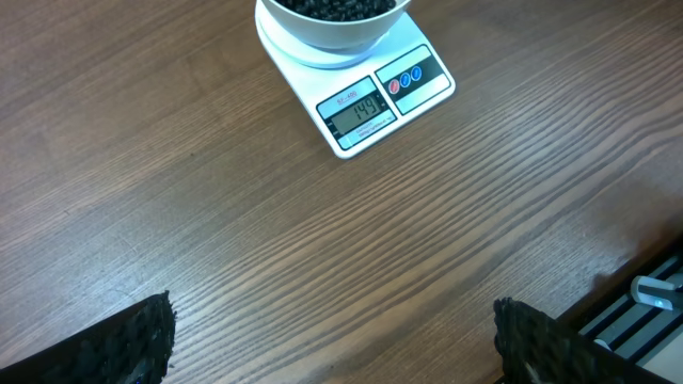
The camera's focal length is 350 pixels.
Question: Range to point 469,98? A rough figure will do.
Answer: 38 cm

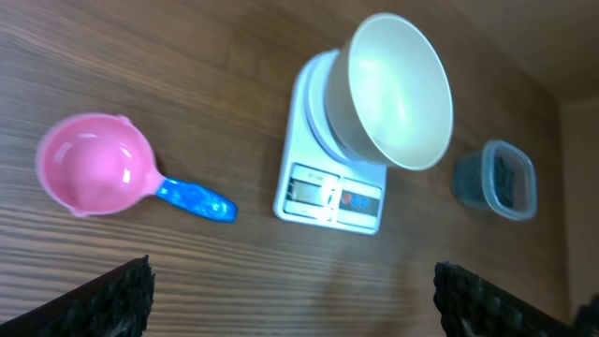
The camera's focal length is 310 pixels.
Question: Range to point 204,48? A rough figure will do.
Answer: 31 cm

